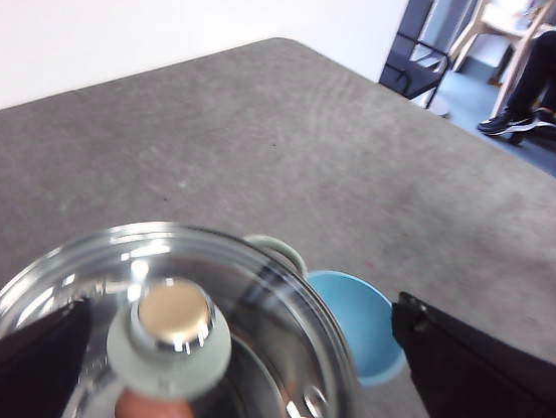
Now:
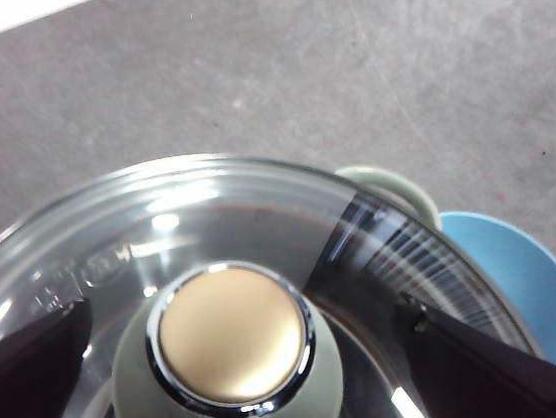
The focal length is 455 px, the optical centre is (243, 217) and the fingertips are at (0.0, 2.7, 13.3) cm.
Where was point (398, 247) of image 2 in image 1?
[276, 286]
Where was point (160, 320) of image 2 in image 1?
[138, 306]
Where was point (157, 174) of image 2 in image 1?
[128, 234]
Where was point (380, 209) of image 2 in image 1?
[269, 262]
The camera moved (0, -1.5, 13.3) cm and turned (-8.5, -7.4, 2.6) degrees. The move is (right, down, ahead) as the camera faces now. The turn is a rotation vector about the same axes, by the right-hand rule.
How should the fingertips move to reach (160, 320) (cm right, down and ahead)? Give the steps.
Match in image 1: (138, 306)
Lens distortion: small
Corrected for the turn = (138, 306) rotated by (8.5, 7.4, -2.6) degrees = (202, 239)
Parallax in y = 239 - 320 = -81 px
Pixels from centre = 239 - 217 = 22 px
Depth = (focal length × move down - pixels from centre × move ahead) / parallax = (455 × (-1.5) - 22 × 13.3) / (-81) = (-682.5 - 292.6) / (-81) = -975.1 / (-81) = 12.0 cm
Right of the camera = (x - centre x) × depth / focal length = (160 - 243) × 12.0 / 455 = -2.2 cm
Down from the camera = (y - centre y) × depth / focal length = (320 - 217) × 12.0 / 455 = 2.7 cm
Offset = (right, down, depth) - fingertips = (-2.2, 2.7, 12.0) - (0.0, 2.7, 13.3) = (-2.2, 0.0, -1.3) cm
Between the fingers? maybe
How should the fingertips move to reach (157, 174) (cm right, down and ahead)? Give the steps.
Match in image 1: (128, 234)
Lens distortion: small
Corrected for the turn = (128, 234) rotated by (8.5, 7.4, -2.6) degrees = (188, 170)
Parallax in x = 188 - 157 = 31 px
Pixels from centre = 188 - 243 = -55 px
Depth = (focal length × move right - pixels from centre × move ahead) / parallax = (455 × 0 - (-55) × 13.3) / 31 = (0 - (-731.5)) / 31 = 731.5 / 31 = 23.6 cm
Right of the camera = (x - centre x) × depth / focal length = (157 - 243) × 23.6 / 455 = -4.5 cm
Down from the camera = (y - centre y) × depth / focal length = (174 - 217) × 23.6 / 455 = -2.2 cm
Offset = (right, down, depth) - fingertips = (-4.5, -2.2, 23.6) - (0.0, 2.7, 13.3) = (-4.5, -4.9, 10.3) cm
Between the fingers? no
